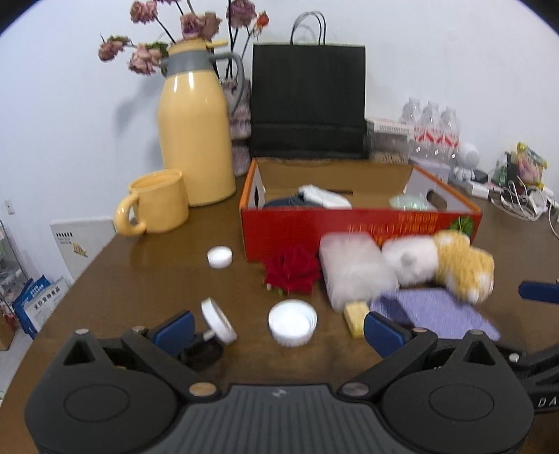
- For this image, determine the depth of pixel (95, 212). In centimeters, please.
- 78.2 cm
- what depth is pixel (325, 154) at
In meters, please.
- 0.559 m
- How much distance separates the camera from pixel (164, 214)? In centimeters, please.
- 37.1 cm
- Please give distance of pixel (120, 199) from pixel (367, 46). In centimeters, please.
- 89.4 cm
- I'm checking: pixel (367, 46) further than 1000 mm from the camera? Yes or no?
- No
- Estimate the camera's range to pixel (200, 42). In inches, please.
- 12.8 in
